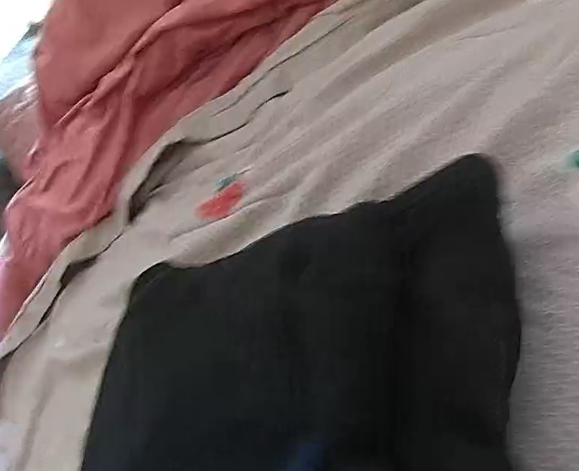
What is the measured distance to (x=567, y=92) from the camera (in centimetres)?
18.4

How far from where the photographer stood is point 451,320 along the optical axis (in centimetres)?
11.1

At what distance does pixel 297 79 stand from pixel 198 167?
0.13 m

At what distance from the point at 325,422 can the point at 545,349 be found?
0.07 metres

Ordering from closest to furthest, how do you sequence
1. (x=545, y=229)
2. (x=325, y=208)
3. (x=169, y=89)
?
(x=545, y=229) < (x=325, y=208) < (x=169, y=89)

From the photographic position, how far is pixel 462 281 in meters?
0.12

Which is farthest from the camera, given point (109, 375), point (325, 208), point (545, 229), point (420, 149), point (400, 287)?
point (325, 208)

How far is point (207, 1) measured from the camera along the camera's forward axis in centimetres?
46.3

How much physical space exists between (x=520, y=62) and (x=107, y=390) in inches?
10.73

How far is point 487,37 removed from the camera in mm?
264

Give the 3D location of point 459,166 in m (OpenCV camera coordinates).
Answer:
(0.058, -0.026, 0.152)

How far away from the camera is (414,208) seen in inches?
5.77

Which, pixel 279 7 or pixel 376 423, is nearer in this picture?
pixel 376 423

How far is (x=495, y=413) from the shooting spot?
0.09 metres

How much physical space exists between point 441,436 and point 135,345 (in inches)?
6.08

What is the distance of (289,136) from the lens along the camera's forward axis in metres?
0.34

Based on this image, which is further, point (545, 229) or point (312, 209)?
point (312, 209)

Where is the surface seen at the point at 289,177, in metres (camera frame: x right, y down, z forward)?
(-0.001, -0.038, 0.297)

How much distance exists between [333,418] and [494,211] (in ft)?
0.26

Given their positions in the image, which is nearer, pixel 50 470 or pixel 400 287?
pixel 400 287

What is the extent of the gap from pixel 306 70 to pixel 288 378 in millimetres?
339

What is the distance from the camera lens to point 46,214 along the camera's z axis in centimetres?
60.2

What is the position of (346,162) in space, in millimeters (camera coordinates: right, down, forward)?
(32, -43, 269)
